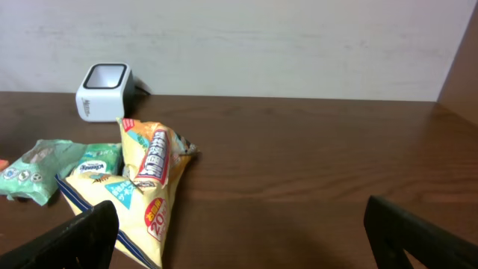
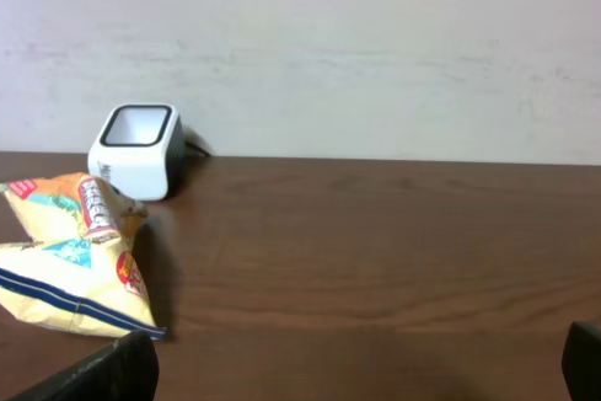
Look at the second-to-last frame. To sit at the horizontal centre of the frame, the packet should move right.
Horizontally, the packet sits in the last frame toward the left.
